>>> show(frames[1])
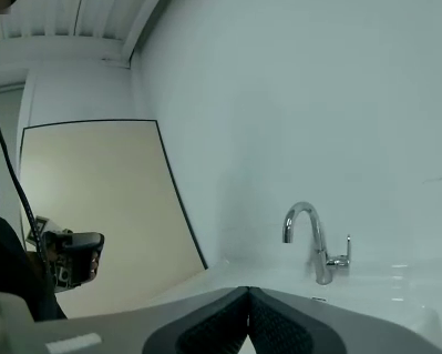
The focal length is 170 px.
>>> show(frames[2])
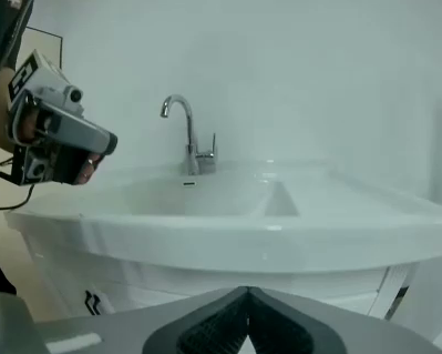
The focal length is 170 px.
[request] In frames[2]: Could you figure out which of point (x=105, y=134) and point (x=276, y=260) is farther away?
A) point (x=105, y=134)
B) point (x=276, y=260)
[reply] A
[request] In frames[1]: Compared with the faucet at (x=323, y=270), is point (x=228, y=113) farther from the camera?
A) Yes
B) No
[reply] A
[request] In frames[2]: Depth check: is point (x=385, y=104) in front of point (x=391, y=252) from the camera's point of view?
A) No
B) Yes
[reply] A
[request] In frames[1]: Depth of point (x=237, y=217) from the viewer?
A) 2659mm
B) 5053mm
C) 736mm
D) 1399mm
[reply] C
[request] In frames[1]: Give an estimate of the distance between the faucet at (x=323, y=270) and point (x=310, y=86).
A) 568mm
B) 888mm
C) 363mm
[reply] A
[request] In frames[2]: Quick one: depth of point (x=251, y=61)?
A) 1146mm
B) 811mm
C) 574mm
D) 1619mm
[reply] C
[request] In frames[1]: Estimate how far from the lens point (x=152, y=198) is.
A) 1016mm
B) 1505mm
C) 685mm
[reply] A
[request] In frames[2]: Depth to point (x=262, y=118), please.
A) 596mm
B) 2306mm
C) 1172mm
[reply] A
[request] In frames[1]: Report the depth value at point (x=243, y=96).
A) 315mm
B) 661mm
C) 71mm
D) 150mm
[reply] B
